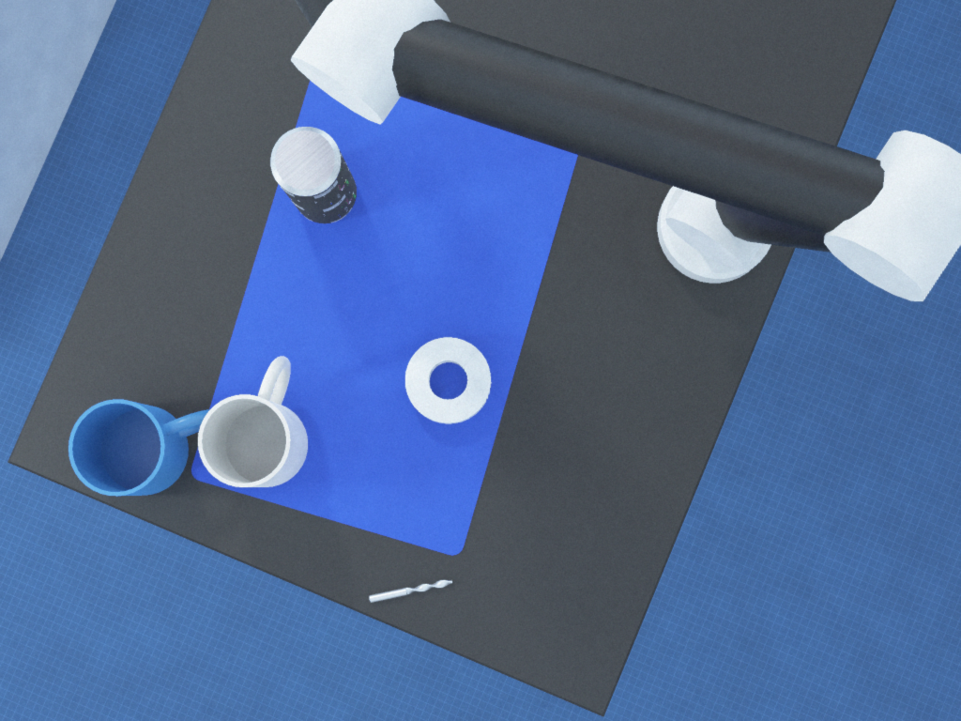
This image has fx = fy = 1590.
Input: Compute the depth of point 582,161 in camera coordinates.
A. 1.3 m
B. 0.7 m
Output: A. 1.3 m
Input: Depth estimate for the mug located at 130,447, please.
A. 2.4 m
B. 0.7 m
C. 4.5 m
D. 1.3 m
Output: D. 1.3 m
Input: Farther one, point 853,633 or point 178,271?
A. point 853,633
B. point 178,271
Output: A. point 853,633
